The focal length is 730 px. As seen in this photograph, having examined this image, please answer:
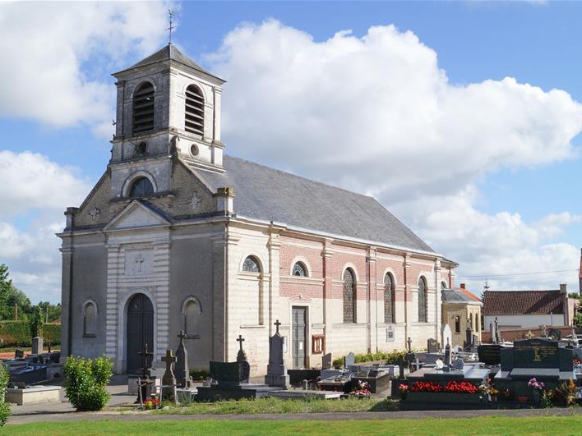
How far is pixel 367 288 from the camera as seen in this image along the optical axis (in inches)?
1454

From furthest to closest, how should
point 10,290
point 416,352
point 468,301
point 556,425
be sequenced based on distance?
point 10,290 > point 468,301 > point 416,352 > point 556,425

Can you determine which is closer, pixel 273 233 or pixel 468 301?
pixel 273 233

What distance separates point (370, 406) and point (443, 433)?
564 centimetres

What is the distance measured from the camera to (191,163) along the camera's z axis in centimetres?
3009

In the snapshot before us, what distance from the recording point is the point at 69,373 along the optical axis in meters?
19.3

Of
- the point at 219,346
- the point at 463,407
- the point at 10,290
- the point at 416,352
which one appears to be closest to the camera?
the point at 463,407

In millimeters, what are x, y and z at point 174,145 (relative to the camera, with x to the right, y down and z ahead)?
(-4713, -2930, 29729)

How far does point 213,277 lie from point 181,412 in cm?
962

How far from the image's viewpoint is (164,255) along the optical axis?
29.4 m

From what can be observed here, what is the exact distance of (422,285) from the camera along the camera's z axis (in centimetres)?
4347

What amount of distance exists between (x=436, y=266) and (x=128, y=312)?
21116mm

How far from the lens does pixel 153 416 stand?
709 inches

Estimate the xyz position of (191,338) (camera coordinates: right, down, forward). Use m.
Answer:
(-3.80, 4.64, 28.19)

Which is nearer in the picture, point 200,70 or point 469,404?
point 469,404

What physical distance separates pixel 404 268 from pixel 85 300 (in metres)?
17.9

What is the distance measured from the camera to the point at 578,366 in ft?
69.0

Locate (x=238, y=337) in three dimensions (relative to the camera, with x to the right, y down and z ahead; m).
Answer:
(-1.99, 4.54, 27.98)

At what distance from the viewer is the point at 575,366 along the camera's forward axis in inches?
831

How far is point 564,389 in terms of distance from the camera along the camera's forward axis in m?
17.3

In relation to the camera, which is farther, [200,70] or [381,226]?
[381,226]

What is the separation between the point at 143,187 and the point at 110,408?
12.6m

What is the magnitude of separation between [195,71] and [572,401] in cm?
2026
